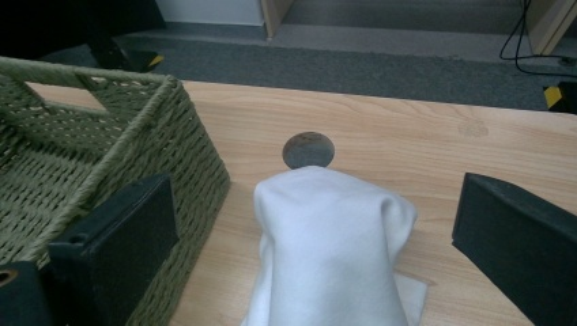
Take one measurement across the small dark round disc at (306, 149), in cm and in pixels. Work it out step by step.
Actual span: about 5.0 cm
Edges: (282, 152), (333, 147)
Apparent span = sqrt((333 - 282)^2 + (152 - 147)^2) = 51 px
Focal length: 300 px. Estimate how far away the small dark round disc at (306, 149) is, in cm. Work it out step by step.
Distance from the camera = focal length * actual span / apparent span = 300 * 5.0 / 51 = 29.4 cm
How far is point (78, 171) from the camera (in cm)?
30.2
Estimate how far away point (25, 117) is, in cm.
29.4
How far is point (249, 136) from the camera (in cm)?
30.7
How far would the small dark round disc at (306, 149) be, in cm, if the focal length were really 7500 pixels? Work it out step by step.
Distance from the camera = focal length * actual span / apparent span = 7500 * 5.0 / 51 = 735.3 cm
